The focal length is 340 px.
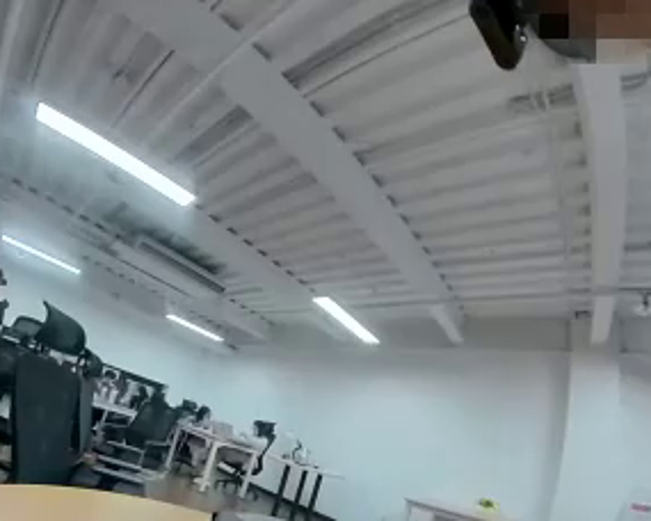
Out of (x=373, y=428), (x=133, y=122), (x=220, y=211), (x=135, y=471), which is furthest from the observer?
(x=373, y=428)

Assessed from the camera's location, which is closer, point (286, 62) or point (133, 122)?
point (286, 62)

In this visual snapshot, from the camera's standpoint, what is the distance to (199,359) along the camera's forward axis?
5240 millimetres

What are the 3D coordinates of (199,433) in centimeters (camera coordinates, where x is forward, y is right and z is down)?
(377.3, -151.9, 216.9)

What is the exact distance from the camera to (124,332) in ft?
13.540

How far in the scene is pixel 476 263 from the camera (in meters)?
3.401

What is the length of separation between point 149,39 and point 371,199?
179.1 centimetres

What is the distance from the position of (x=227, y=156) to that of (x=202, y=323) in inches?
116.16

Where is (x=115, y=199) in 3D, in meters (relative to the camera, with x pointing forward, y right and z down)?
(3.224, -2.115, -0.742)

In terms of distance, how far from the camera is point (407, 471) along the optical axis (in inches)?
143.81

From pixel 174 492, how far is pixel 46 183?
12.172 feet

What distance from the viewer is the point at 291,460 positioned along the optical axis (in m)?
3.387

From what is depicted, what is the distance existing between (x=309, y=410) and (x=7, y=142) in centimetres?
487.8

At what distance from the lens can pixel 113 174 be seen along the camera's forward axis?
107.39 inches

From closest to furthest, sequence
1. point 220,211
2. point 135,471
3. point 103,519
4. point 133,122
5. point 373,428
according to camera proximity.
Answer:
point 103,519 → point 135,471 → point 133,122 → point 220,211 → point 373,428

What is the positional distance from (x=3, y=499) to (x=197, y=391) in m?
5.151

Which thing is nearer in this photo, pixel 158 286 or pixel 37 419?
pixel 37 419

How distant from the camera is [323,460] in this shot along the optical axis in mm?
4126

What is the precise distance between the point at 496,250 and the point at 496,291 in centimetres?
76.3

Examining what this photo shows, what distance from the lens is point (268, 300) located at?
4.899 metres

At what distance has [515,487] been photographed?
123.52 inches

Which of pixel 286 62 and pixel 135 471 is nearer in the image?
pixel 135 471

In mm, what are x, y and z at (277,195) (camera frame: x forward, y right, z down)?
(3016, -391, -561)
